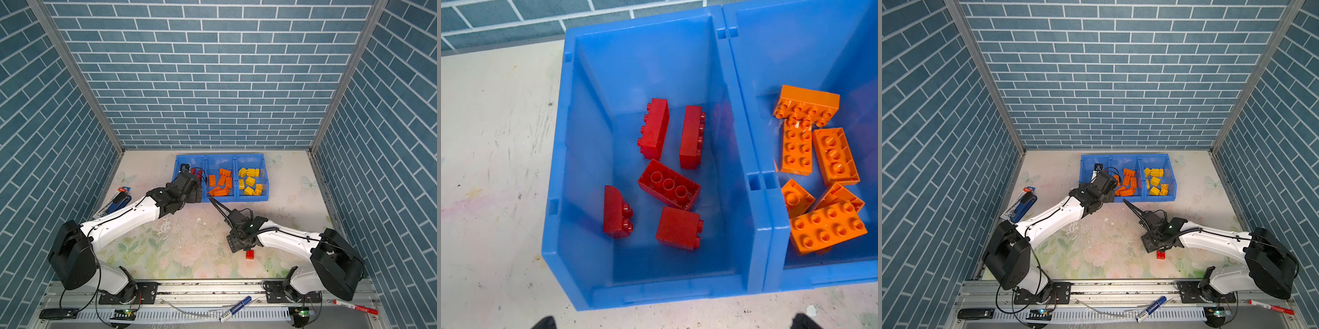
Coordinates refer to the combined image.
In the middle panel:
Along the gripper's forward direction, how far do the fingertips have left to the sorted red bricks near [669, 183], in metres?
0.173
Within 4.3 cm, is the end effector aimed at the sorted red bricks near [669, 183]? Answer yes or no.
yes
